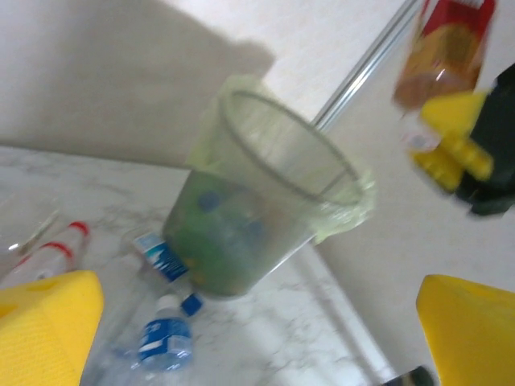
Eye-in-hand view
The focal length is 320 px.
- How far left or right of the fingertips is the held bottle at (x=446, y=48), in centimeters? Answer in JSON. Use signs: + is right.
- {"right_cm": 13.6}
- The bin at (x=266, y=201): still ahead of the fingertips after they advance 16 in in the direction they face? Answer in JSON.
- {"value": false}
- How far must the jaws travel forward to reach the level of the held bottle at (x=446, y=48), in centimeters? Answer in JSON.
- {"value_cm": 18.7}
